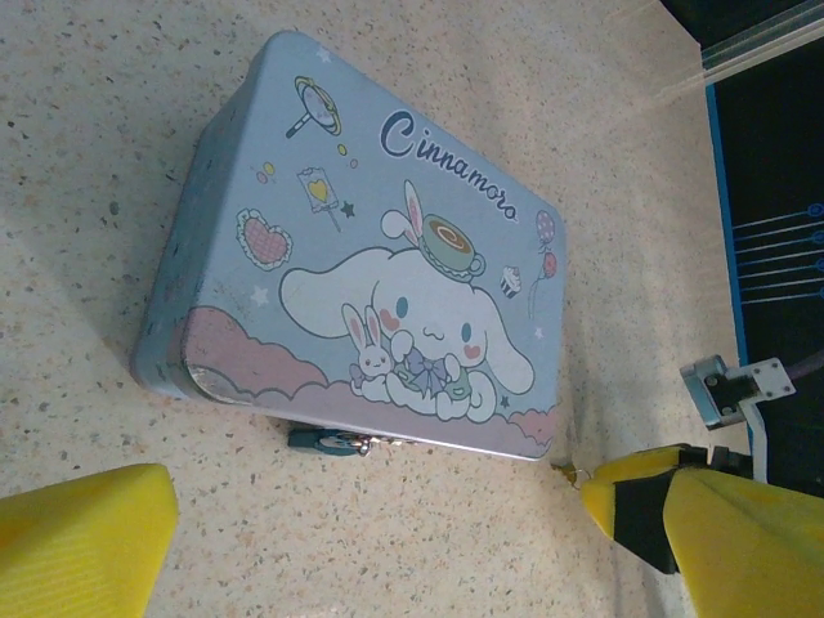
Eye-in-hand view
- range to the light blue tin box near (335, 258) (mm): 170
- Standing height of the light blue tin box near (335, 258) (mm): 76
